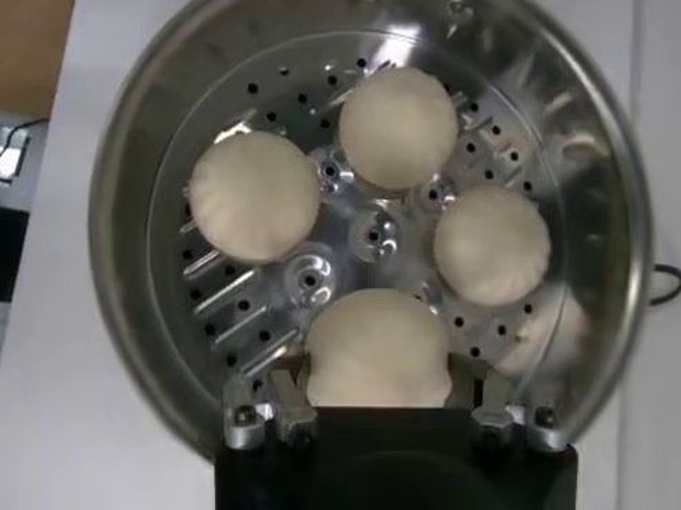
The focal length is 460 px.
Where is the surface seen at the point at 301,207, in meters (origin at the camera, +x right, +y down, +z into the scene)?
(-0.022, -0.028, 0.267)

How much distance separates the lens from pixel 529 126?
30.8 cm

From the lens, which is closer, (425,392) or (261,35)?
(425,392)

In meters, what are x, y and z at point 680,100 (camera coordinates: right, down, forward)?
(0.389, -0.177, 0.500)

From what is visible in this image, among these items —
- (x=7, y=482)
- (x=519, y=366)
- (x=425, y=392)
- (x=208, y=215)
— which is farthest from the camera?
(x=7, y=482)

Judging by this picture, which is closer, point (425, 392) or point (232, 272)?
point (425, 392)

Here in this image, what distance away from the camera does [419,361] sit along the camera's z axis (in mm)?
235

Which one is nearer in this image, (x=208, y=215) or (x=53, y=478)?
(x=208, y=215)

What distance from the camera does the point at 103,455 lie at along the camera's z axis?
1.304 ft

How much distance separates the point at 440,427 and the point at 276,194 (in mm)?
159

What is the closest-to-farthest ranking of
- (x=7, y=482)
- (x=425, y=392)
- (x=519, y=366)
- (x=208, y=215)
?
1. (x=425, y=392)
2. (x=208, y=215)
3. (x=519, y=366)
4. (x=7, y=482)

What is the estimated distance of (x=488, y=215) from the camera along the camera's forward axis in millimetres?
263

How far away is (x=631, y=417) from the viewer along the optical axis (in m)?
0.447

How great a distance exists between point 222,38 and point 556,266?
248mm

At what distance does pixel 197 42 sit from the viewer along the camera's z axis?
241 millimetres

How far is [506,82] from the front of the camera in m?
0.301

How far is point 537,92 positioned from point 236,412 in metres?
0.263

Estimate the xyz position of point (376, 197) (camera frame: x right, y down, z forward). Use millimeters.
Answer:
(24, -38, 301)

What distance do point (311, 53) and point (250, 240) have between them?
139 millimetres

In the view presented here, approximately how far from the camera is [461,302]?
0.298m

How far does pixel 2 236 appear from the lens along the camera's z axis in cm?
85.7

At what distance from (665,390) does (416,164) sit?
38.9 cm

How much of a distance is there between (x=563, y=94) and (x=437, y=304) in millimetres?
150
